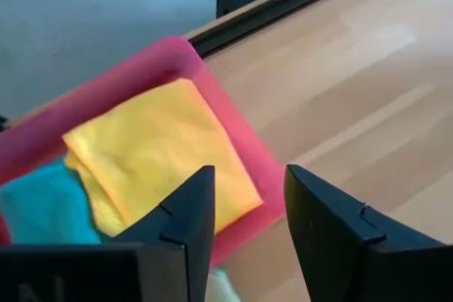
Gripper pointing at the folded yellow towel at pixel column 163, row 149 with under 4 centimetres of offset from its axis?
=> no
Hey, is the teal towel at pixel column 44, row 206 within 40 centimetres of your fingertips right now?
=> yes
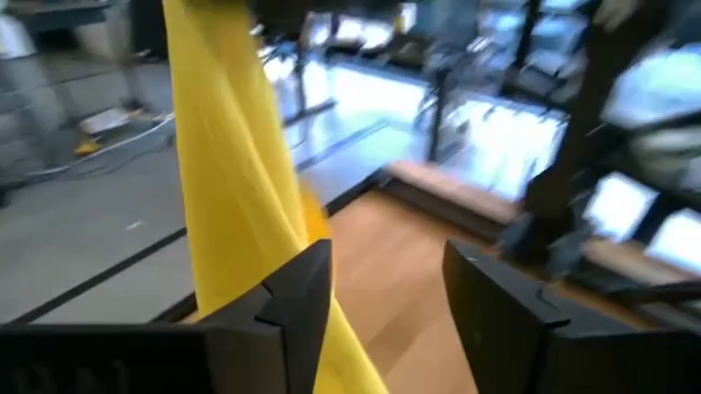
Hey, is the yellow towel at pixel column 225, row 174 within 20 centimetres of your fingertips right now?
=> yes
